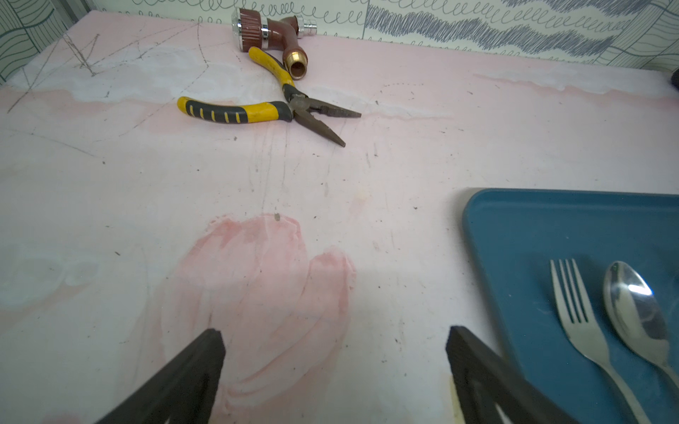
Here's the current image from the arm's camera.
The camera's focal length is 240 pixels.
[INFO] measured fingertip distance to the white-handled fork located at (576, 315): 158 millimeters.
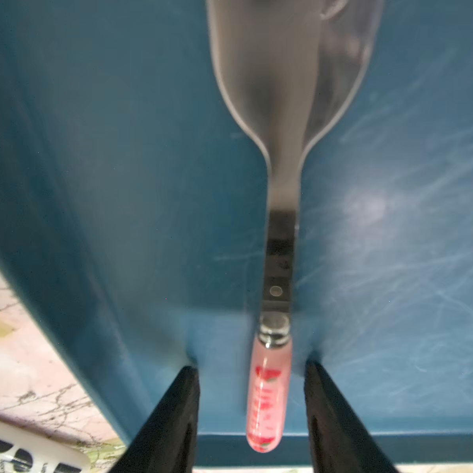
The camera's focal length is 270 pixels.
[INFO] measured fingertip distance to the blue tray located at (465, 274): 73 millimeters.
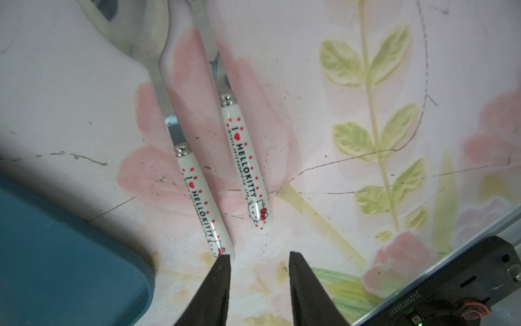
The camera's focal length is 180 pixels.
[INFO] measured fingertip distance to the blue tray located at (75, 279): 140 millimeters.
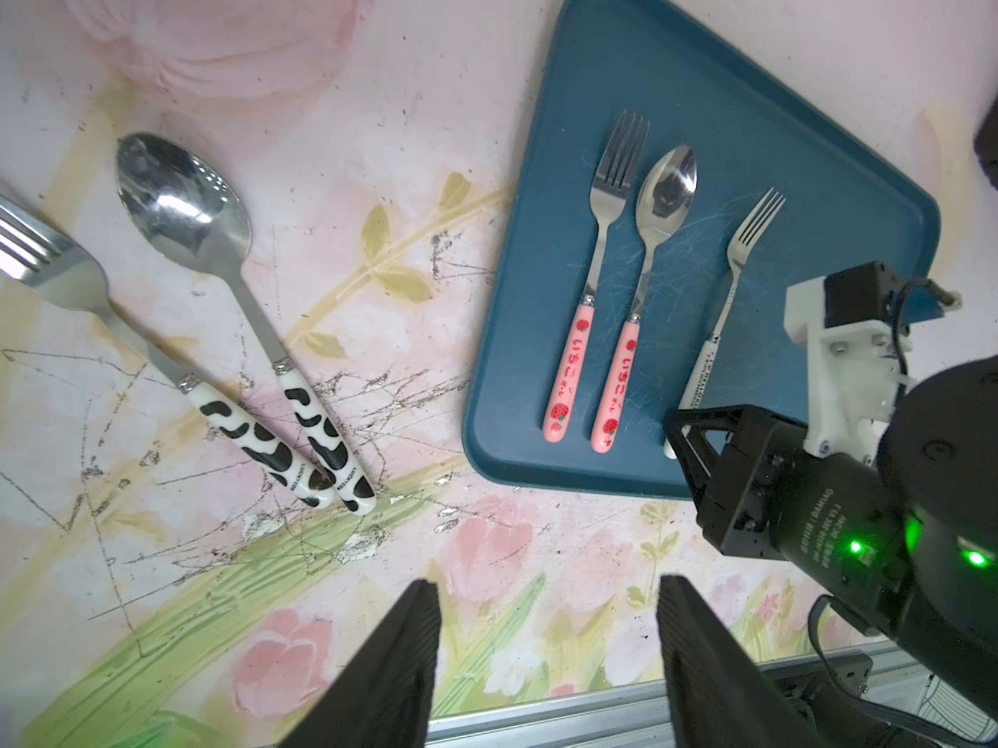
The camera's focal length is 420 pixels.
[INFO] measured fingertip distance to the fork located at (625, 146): 223 millimeters.
